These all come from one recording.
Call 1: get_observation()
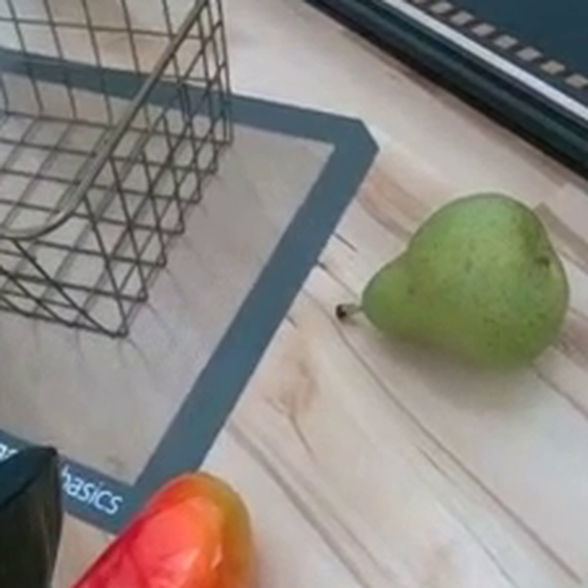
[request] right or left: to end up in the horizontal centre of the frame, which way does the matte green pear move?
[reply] left
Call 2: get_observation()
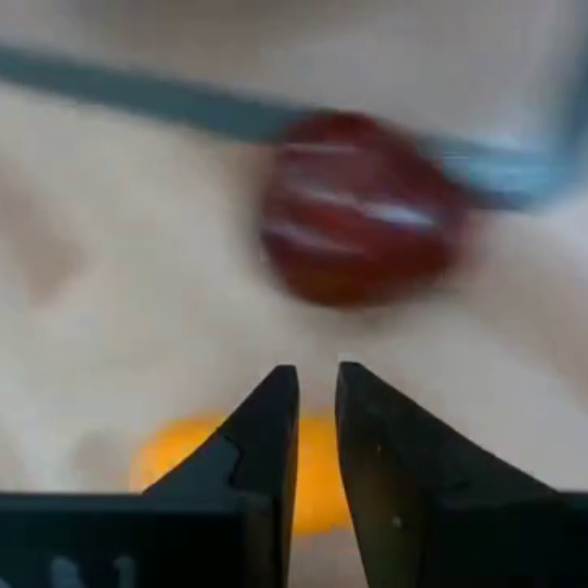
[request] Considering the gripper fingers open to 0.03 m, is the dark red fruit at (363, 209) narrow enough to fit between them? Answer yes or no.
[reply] no
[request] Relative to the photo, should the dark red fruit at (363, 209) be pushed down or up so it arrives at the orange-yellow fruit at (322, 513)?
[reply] down
